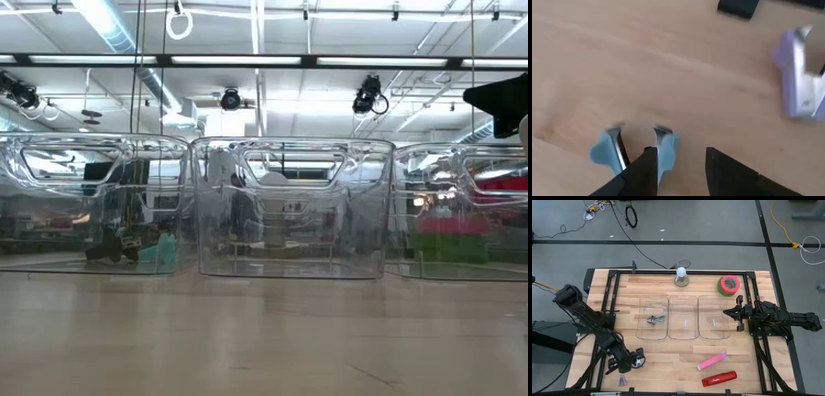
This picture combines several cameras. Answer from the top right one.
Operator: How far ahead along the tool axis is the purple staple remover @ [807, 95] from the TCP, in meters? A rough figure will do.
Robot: About 0.03 meters.
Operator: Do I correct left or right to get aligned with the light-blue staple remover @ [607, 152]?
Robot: Left.
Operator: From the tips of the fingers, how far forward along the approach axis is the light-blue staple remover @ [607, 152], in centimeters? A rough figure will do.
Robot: About 2 centimeters.
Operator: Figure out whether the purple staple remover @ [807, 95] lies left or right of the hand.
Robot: Right.
